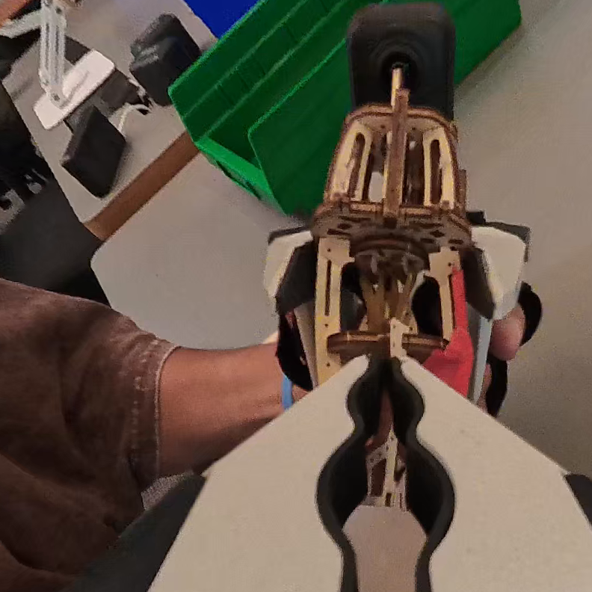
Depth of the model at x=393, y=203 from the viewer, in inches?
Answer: ~6.3 inches
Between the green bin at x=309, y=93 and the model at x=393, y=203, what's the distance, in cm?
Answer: ~37.5 centimeters
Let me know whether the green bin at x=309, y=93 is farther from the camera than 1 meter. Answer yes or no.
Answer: No
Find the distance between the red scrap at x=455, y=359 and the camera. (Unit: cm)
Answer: ~15.9 centimeters
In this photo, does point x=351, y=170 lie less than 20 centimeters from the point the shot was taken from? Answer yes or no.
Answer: Yes
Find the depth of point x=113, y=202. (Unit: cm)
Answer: ~83.5 centimeters
